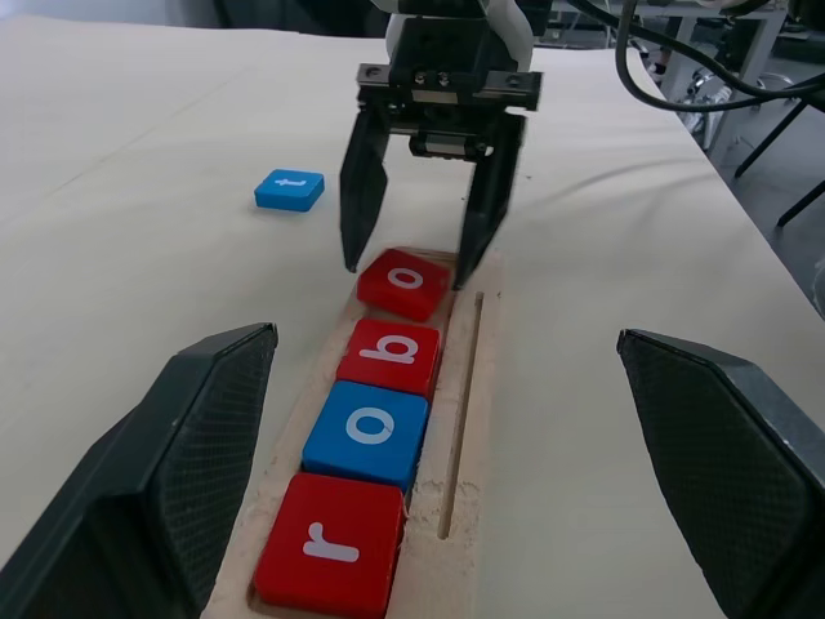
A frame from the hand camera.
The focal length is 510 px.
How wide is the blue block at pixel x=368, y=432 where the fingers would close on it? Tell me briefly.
About 29 mm, judging by the image.
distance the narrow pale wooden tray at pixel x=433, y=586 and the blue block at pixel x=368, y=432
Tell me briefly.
Somewhere around 42 mm.
